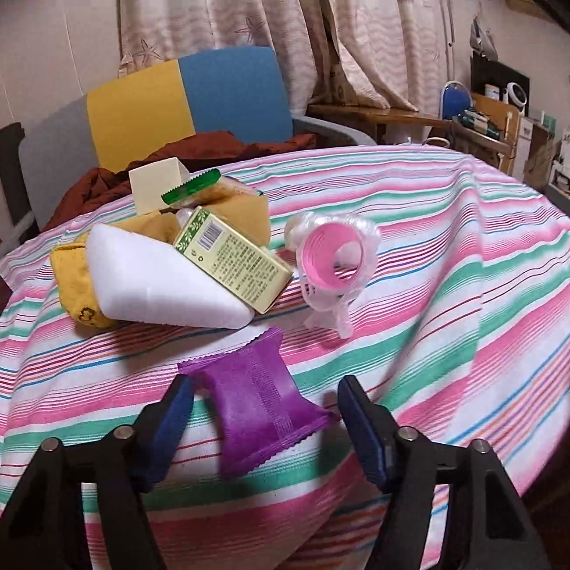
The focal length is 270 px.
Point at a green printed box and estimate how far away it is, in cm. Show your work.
Location: (235, 259)
Endpoints: (186, 223), (279, 294)
Size in pixels = √((279 - 186)² + (294 - 223)²) = 117 px
True size ≈ 6.9 cm
Distance from the camera = focal length × true size / size in pixels = 270 × 6.9 / 117 = 15.9 cm
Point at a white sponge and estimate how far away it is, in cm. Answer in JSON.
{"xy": [161, 280], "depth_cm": 11.8}
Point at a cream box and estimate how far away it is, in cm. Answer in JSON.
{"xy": [154, 184], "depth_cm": 22.5}
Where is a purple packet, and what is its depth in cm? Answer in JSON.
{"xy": [261, 399], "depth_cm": 10.8}
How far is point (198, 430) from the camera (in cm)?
12.5
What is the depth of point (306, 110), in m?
1.01
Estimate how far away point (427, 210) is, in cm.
25.5
